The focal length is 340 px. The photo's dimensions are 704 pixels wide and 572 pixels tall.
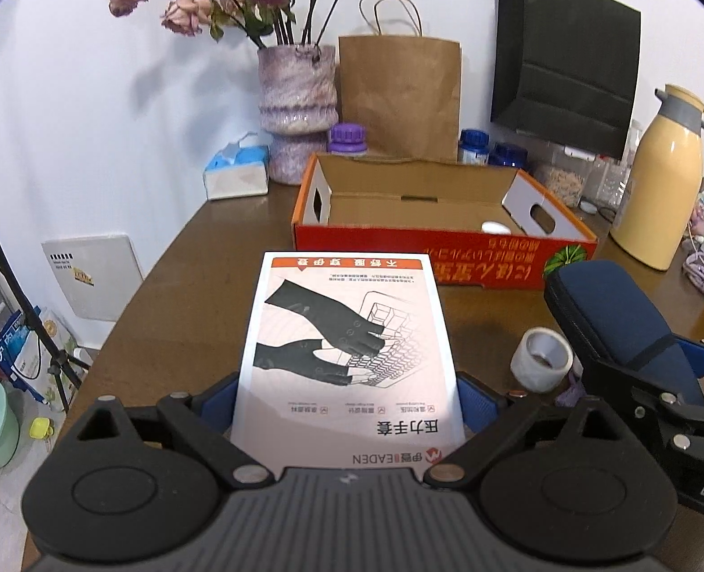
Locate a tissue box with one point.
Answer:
(238, 171)

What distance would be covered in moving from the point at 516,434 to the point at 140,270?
97.1cm

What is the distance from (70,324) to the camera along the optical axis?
0.960m

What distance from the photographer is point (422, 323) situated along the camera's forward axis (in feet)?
0.499

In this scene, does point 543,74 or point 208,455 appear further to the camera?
point 543,74

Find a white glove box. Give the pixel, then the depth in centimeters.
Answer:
(348, 344), 14.2 centimeters

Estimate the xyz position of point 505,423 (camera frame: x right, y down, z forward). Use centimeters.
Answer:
(4.3, 3.8, 8.1)

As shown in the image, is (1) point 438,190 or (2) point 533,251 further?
(1) point 438,190

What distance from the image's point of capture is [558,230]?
36.7 cm

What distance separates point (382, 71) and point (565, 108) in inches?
12.61

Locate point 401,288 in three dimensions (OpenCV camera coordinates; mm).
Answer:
(25, 1, 166)

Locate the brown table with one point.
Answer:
[182, 308]

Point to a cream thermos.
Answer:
(658, 182)

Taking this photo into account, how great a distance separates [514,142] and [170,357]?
2.233 feet

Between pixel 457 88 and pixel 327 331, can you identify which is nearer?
pixel 327 331

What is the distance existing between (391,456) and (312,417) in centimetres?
3.4

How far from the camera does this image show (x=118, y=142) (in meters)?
0.580

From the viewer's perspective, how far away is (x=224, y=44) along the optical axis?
47.7 centimetres

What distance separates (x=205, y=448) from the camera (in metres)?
0.066

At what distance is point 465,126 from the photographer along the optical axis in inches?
22.61

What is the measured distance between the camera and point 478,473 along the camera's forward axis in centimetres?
5.9

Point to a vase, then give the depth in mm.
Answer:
(298,110), 455 mm

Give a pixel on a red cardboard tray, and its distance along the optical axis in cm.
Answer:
[442, 259], 30.8 cm
